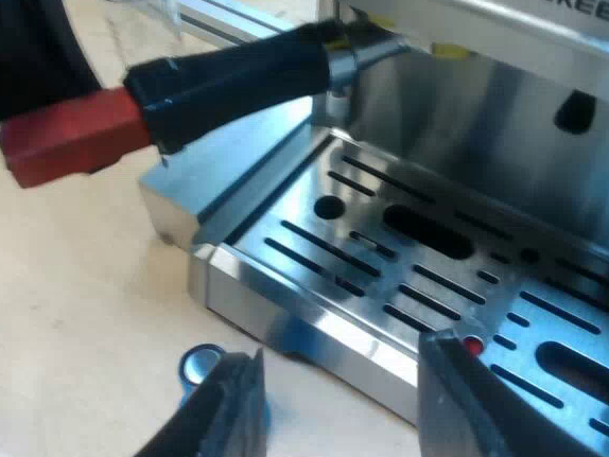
Question: Tell me the distance from the viewpoint to the pale wooden table @ (73, 316). Round it.
Answer: Roughly 16 inches

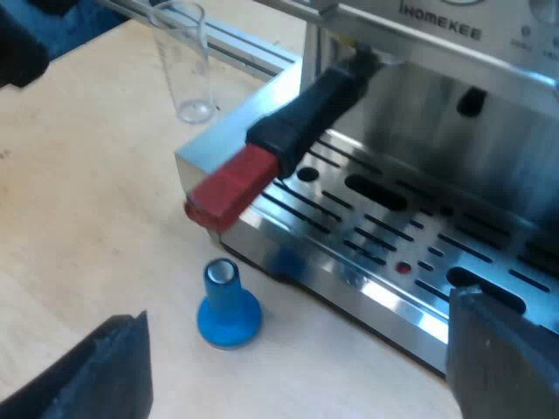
Question: Tell me the distance from the viewpoint to the blue tamper @ (227, 305). Round it.
Answer: Roughly 15 inches

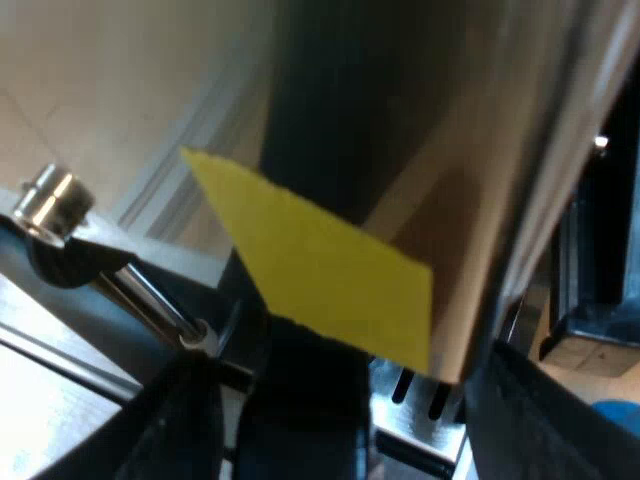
Question: Tell me the distance from the viewpoint to the slotted metal grate @ (420, 400). Round it.
Answer: Roughly 10 inches

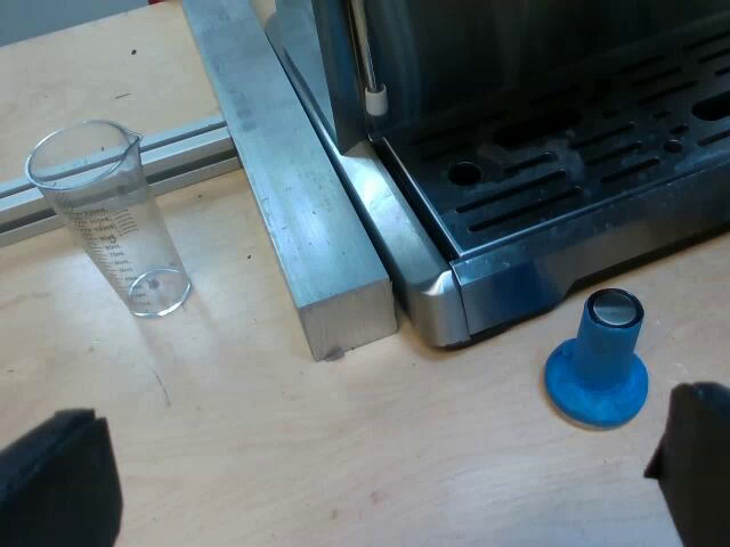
Question: Tell me the distance from the viewpoint to the metal rail @ (171, 160). Round it.
Answer: Roughly 20 inches

